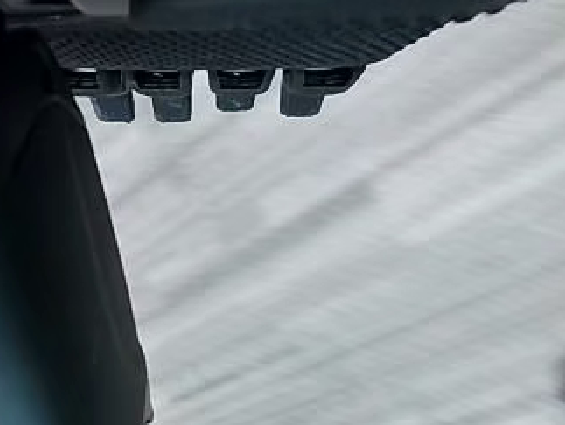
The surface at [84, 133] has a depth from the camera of 2.6 in.
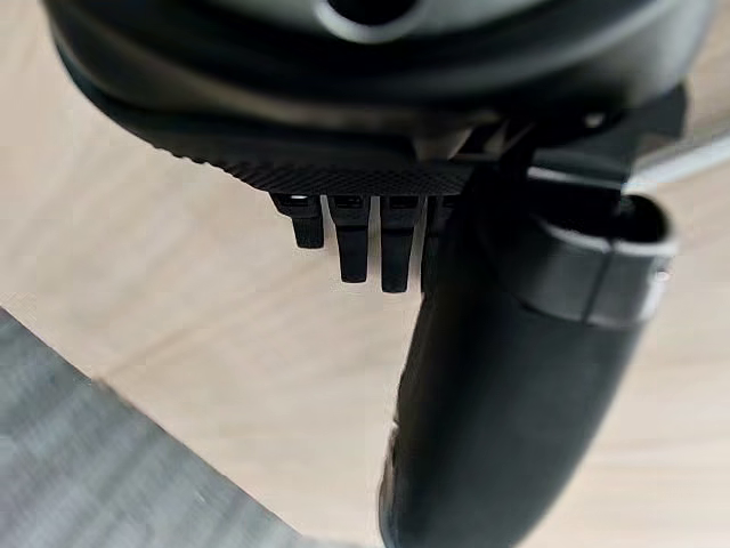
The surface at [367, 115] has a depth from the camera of 2.0 in.
